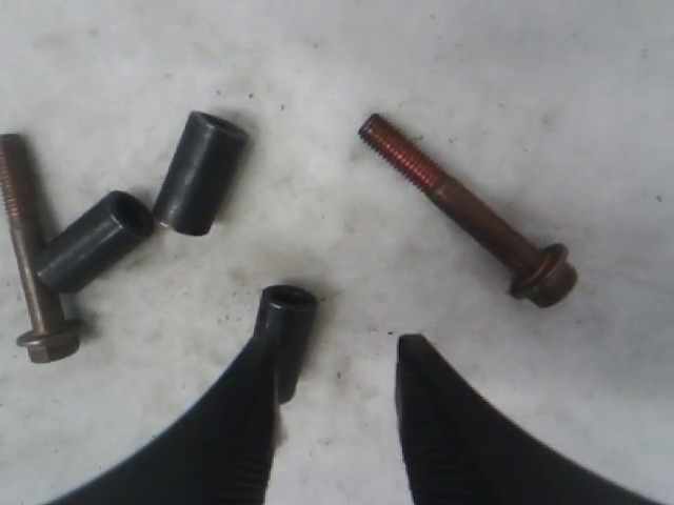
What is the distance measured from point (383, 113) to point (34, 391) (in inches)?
6.30

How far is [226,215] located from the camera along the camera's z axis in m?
0.17

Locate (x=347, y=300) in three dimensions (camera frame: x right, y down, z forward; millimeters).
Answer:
(3, 24, 170)

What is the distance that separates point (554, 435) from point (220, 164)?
13.9 centimetres

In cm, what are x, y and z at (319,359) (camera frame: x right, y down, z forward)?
(-0.6, 4.4, 17.6)

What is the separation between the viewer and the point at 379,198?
0.531 feet

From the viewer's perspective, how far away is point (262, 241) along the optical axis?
0.17 metres

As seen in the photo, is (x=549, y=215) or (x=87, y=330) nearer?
(x=549, y=215)

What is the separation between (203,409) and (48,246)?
0.350ft

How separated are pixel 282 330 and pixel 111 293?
6.4 cm

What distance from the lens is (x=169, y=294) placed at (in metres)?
0.18

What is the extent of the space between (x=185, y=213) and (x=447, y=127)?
0.268 ft

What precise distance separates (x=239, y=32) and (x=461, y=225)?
0.09 metres

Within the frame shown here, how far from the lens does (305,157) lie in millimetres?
162

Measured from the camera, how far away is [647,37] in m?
0.14

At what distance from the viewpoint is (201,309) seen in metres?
0.18

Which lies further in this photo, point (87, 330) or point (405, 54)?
point (87, 330)

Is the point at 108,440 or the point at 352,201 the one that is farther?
the point at 108,440

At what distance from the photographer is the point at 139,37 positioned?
0.521 feet

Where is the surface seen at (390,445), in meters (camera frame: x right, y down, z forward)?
(0.018, 0.075, 0.180)

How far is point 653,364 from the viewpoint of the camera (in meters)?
0.17
